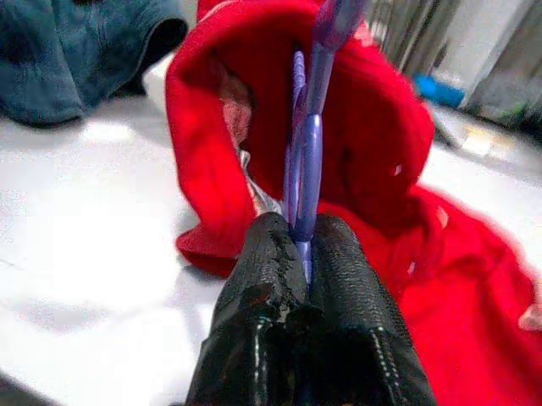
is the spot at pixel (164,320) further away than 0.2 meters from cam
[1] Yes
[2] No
[2] No
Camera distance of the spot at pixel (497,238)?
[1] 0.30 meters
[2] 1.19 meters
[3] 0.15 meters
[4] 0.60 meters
[1] 0.30 meters
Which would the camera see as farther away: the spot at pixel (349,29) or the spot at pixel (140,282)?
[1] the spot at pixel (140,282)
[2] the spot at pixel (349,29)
[1] the spot at pixel (140,282)
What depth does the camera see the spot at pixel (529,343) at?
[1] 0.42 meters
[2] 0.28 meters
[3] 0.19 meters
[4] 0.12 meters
[3] 0.19 meters
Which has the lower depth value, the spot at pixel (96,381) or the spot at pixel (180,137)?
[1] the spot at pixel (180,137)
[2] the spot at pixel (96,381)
[2] the spot at pixel (96,381)
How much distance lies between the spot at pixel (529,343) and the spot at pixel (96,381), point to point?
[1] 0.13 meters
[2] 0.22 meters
[2] 0.22 meters
